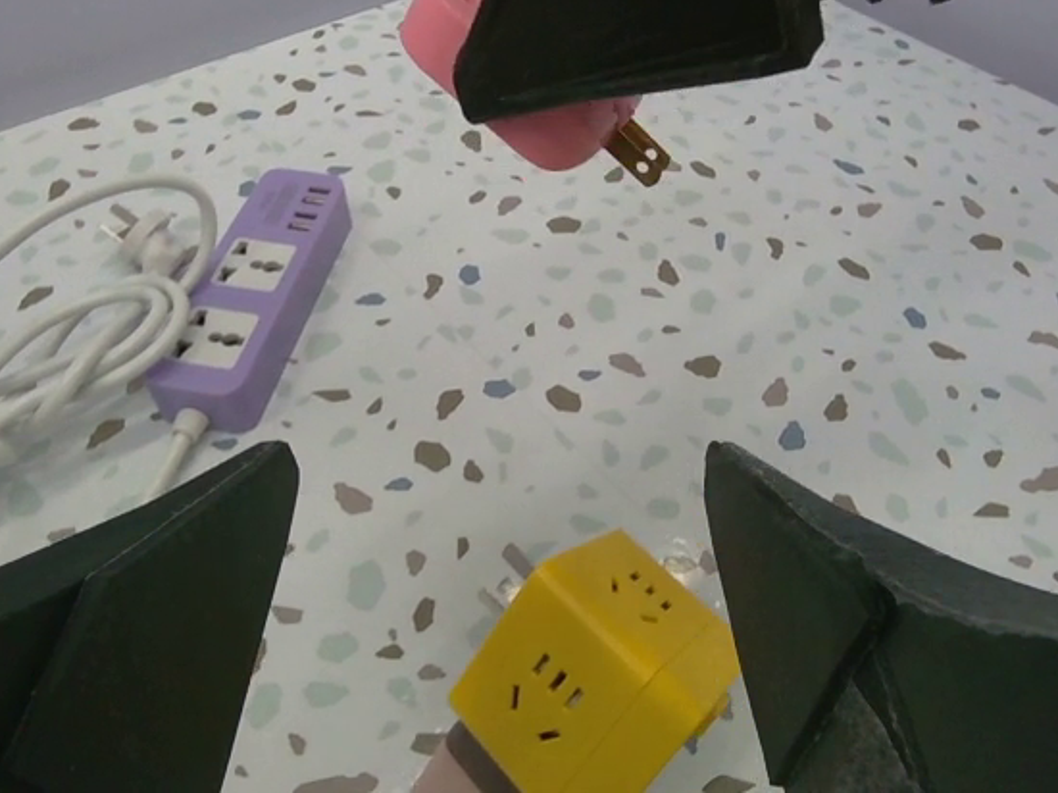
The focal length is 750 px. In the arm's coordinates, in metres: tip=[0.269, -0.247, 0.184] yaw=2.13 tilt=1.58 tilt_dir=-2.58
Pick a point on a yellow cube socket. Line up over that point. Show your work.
Yellow cube socket: pixel (606, 666)
Going straight down, the gripper lands at: (500, 631)
Error right in the picture: about 0.028 m
Error up in the picture: about -0.013 m
Picture right, in the arm's axes = (cos(yaw), sin(yaw)) = (cos(2.13), sin(2.13)) = (-0.531, 0.848)
Picture up, in the arm's axes = (-sin(yaw), cos(yaw)) = (-0.848, -0.531)
Move = error right * picture right + error up * picture up = 0.028 * (-0.531, 0.848) + (-0.013) * (-0.848, -0.531) = (-0.004, 0.031) m
Target = tip + move = (0.269, -0.247) + (-0.004, 0.031) = (0.265, -0.216) m
Distance to move = sqrt((-0.004)^2 + 0.031^2) = 0.031 m
Already lined up (within 0.02 m)? 0.031 >= 0.02, so no
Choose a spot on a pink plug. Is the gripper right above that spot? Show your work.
Pink plug: pixel (568, 137)
Going straight down, the gripper lands at: (500, 631)
Error right in the picture: about 0.015 m
Error up in the picture: about 0.071 m
Picture right, in the arm's axes = (cos(yaw), sin(yaw)) = (cos(2.13), sin(2.13)) = (-0.531, 0.848)
Picture up, in the arm's axes = (-sin(yaw), cos(yaw)) = (-0.848, -0.531)
Move = error right * picture right + error up * picture up = 0.015 * (-0.531, 0.848) + 0.071 * (-0.848, -0.531) = (-0.068, -0.025) m
Target = tip + move = (0.269, -0.247) + (-0.068, -0.025) = (0.201, -0.272) m
Distance to move = sqrt((-0.068)^2 + (-0.025)^2) = 0.072 m
Lined up (within 0.02 m)? 0.072 >= 0.02, so no
